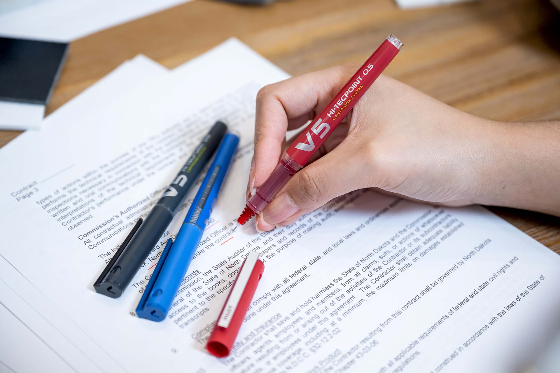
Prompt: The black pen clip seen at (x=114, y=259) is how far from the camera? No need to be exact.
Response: That's 30 cm.

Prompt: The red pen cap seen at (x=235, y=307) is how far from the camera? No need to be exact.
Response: That's 28 cm.

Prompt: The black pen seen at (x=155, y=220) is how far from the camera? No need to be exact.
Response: That's 31 cm.

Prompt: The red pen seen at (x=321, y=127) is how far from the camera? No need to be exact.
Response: That's 31 cm.

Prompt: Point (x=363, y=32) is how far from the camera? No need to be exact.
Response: That's 46 cm.

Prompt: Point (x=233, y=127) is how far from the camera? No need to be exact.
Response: That's 39 cm.

